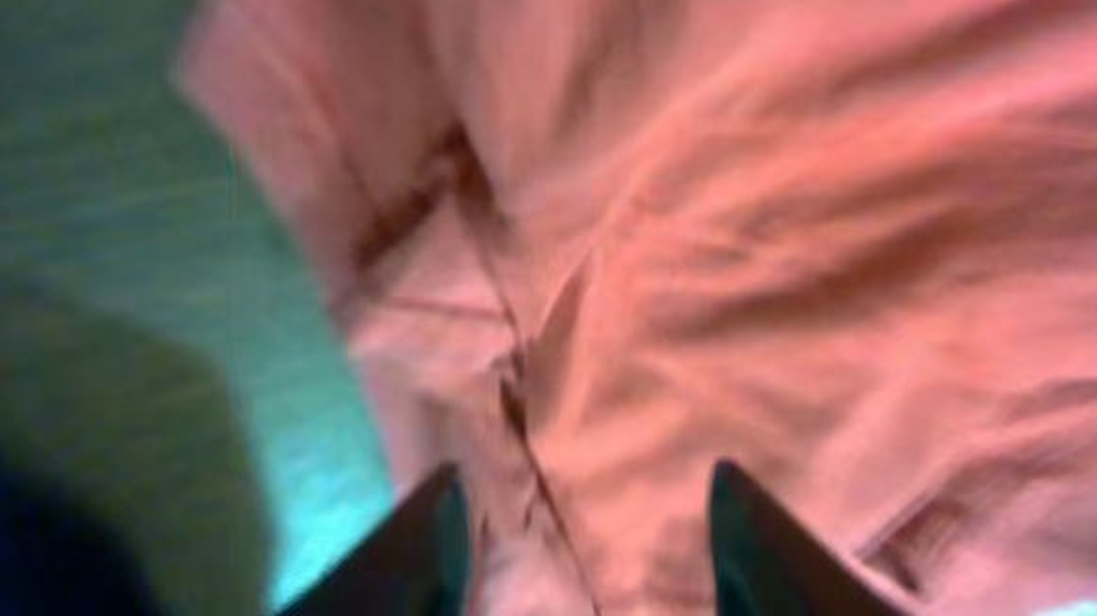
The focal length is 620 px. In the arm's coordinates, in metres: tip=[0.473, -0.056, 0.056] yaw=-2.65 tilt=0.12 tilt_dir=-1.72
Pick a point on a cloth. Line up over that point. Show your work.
Cloth: at (740, 187)
Where the gripper would land: (573, 342)
Gap right in the picture ≈ 0.036 m
Gap up in the picture ≈ 0.036 m
Picture right, in the arm's axes = (cos(yaw), sin(yaw)) = (cos(-2.65), sin(-2.65)) = (-0.882, -0.472)
Picture up, in the arm's axes = (-sin(yaw), cos(yaw)) = (0.472, -0.882)
Move = gap right × picture right + gap up × picture up = 0.036 × (-0.882, -0.472) + 0.036 × (0.472, -0.882) = (-0.015, -0.049) m
Goal = tip + move = (0.473, -0.056) + (-0.015, -0.049) = (0.458, -0.105) m
Distance to move = √((-0.015)² + (-0.049)²) = 0.051 m
Already lined up (within 0.02 m)? 0.051 ≥ 0.02, so no
